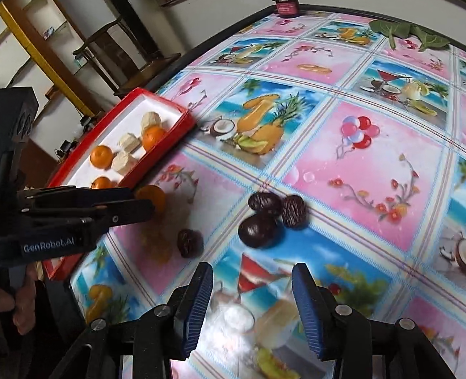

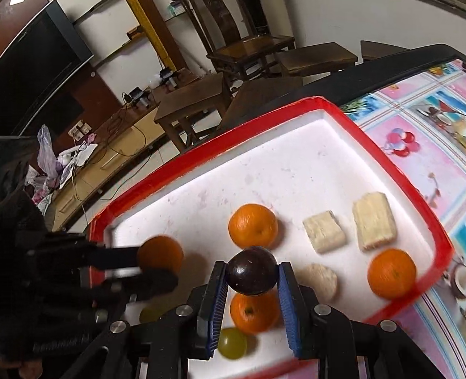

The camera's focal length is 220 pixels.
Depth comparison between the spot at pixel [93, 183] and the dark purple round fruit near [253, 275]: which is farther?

spot at pixel [93, 183]

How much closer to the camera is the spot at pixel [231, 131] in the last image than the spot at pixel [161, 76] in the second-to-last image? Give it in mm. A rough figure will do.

220

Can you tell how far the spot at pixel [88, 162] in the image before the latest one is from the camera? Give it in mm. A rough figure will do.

348

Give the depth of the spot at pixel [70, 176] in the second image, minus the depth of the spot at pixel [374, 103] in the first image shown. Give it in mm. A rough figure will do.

1199

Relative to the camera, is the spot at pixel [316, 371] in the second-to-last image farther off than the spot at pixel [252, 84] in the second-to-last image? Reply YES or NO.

NO

